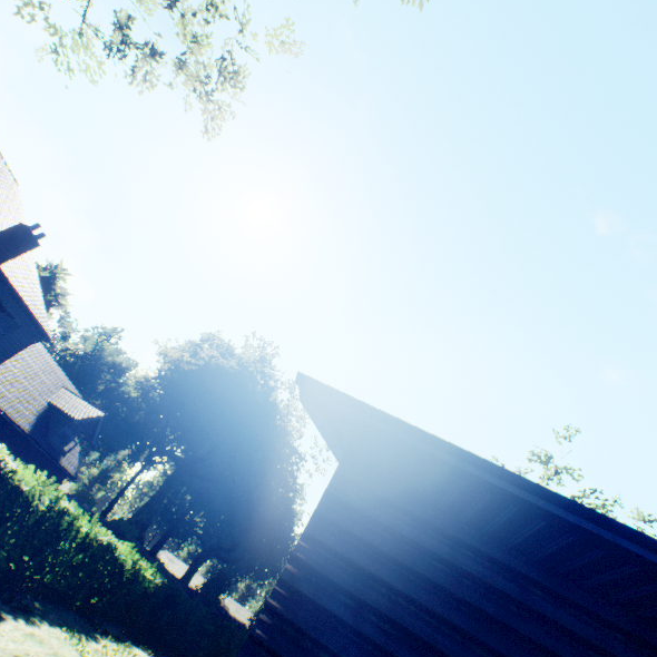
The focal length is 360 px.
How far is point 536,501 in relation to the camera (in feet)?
9.60

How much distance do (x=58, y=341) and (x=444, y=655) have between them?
261 feet

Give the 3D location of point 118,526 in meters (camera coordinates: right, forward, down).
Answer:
(-19.63, 33.43, 18.56)

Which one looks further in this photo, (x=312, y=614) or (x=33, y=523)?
(x=33, y=523)

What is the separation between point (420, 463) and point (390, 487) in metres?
0.76

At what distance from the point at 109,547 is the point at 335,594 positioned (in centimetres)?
1440

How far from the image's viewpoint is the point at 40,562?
10974 millimetres

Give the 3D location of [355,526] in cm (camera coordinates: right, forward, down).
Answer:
(29, 385, 213)

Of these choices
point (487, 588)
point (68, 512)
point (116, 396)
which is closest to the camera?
point (487, 588)

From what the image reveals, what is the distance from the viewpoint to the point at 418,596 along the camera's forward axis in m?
3.45

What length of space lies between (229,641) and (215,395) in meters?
27.0

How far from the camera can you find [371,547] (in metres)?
3.71

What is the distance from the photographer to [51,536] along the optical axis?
36.2 ft

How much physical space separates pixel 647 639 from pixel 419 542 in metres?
2.12

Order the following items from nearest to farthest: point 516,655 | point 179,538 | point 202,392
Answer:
point 516,655 → point 202,392 → point 179,538

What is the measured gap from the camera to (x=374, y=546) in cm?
372

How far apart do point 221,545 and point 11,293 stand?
55.3 m

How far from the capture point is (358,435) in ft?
12.7

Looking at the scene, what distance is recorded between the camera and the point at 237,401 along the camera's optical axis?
1692 inches

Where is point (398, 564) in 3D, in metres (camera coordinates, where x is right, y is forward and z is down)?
(0.70, 3.62, 2.39)

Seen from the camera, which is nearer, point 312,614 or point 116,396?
point 312,614

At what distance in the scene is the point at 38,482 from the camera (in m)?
10.2

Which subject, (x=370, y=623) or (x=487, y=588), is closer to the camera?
(x=370, y=623)
